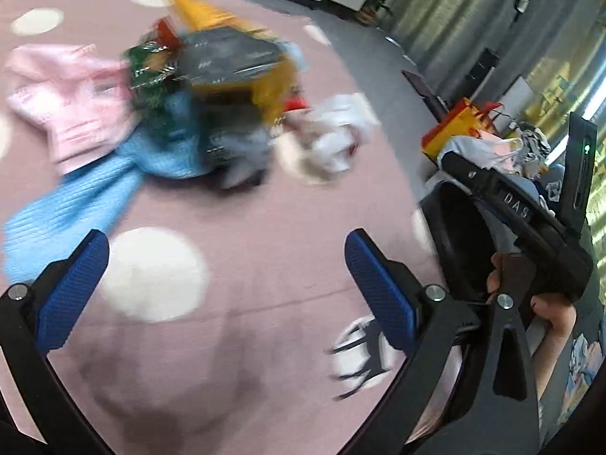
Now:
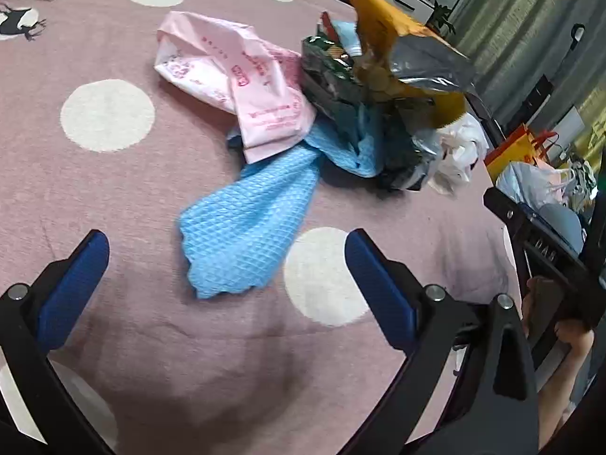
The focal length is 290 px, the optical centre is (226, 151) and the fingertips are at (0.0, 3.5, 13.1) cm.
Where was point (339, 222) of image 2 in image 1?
[161, 222]
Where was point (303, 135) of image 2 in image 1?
[115, 144]
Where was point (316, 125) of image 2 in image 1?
[137, 132]
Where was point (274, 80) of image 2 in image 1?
[79, 99]
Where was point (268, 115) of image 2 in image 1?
[72, 131]
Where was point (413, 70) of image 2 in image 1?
[208, 69]
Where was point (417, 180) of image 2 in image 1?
[249, 176]
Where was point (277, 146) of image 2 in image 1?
[87, 157]
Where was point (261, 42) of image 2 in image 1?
[78, 64]
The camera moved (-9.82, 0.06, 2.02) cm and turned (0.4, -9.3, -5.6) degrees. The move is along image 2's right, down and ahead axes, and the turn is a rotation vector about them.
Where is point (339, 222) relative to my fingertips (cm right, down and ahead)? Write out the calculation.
In image 1: (161, 222)
Lens distortion: too large to triangulate
Estimated depth ≈ 18.9 cm
Right of the camera ≈ 8.0 cm
Down from the camera ≈ 5.0 cm
Offset = (right, down, depth) - fingertips = (8.0, 5.0, 18.9) - (0.0, 3.5, 13.1) = (8.0, 1.5, 5.8) cm
Between the fingers? no
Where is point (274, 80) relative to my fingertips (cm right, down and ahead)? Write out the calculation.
In image 1: (79, 99)
Lens distortion: too large to triangulate
Estimated depth ≈ 18.1 cm
Right of the camera = (x - centre x) * depth / focal length = (274 - 226) * 18.1 / 290 = 3.0 cm
Down from the camera = (y - centre y) * depth / focal length = (80 - 151) * 18.1 / 290 = -4.4 cm
Offset = (right, down, depth) - fingertips = (3.0, -4.4, 18.1) - (0.0, 3.5, 13.1) = (3.0, -7.9, 5.0) cm
Between the fingers? no
